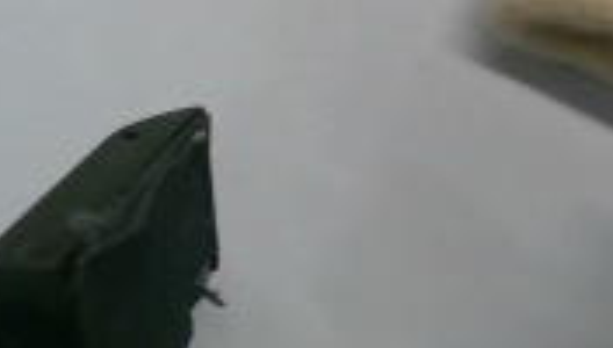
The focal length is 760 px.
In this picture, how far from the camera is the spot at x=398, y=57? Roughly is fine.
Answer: As far as I can tell, the spot at x=398, y=57 is 15 cm from the camera.
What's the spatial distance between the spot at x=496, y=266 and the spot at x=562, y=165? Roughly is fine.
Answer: The spot at x=496, y=266 and the spot at x=562, y=165 are 2 cm apart.
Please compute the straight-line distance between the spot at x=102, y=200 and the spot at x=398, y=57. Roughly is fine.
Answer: The segment joining the spot at x=102, y=200 and the spot at x=398, y=57 has a length of 8 cm.
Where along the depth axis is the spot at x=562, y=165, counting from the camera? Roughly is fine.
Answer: The estimated depth of the spot at x=562, y=165 from the camera is 13 cm.
